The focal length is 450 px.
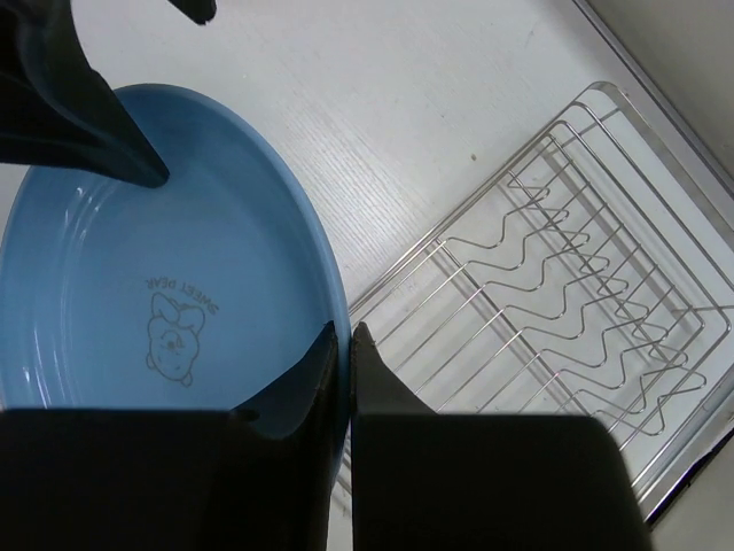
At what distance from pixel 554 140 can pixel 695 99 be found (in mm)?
171

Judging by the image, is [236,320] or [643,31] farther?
[643,31]

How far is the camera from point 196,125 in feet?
0.571

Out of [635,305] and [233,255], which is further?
[635,305]

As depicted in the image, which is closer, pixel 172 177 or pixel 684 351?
pixel 172 177

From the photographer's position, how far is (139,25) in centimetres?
43.9

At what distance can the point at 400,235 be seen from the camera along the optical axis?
0.470 metres

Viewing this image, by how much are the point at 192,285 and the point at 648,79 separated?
0.569m

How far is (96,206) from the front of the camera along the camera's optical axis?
21.0 cm

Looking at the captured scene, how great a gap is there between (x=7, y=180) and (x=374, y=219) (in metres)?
0.351

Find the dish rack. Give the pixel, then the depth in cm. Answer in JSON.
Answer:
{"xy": [574, 276], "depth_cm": 49.2}

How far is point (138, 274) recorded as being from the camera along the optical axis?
203mm

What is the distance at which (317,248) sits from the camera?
0.511ft

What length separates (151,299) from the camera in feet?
0.660

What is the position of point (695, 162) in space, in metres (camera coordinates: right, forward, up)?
(0.386, 0.522, 0.141)

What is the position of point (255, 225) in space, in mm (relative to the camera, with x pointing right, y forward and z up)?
(-44, 175, 22)

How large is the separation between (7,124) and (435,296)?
0.385 m

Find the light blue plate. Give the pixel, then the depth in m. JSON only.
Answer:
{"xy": [161, 288], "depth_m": 0.199}

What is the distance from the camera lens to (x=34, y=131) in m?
0.147
